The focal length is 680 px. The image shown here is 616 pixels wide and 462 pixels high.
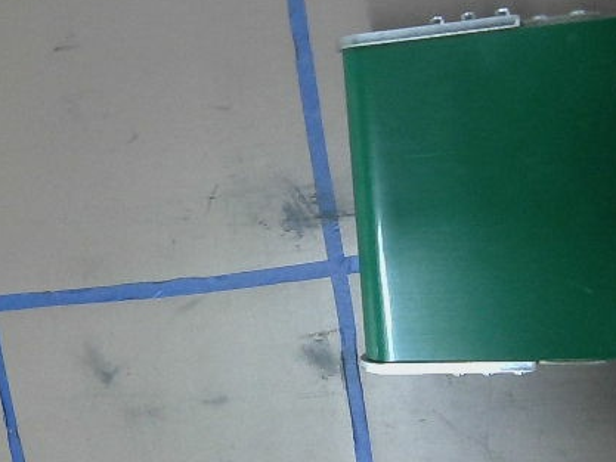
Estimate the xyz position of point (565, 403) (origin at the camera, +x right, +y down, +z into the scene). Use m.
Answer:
(0.145, 0.098, 0.383)

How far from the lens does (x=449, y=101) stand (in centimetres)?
30.9

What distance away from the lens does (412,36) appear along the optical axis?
0.308 m

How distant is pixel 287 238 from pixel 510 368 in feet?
0.502

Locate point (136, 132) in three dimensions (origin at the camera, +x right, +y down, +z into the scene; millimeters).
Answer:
(-105, -61, 422)

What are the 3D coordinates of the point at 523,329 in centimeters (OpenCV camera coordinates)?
(9.9, 4.5, 31.2)

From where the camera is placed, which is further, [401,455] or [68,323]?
[68,323]

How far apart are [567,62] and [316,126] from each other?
0.481ft

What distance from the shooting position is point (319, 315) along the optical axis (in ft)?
1.342

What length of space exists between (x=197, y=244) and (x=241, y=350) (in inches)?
2.81

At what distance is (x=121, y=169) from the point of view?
1.400 feet

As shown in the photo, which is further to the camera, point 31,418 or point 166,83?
point 31,418

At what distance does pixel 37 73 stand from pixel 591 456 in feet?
1.325

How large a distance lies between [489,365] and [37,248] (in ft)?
0.971

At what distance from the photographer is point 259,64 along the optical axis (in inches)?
15.74

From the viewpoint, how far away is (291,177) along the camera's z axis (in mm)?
403

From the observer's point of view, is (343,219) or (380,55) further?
(343,219)

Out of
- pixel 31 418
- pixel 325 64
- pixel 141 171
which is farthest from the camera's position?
pixel 31 418

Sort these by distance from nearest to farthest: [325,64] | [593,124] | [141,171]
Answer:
[593,124] < [325,64] < [141,171]

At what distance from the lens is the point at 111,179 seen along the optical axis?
0.429m

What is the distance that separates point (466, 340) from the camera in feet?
1.043

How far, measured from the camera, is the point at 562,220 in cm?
30.4

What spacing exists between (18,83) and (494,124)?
300 mm
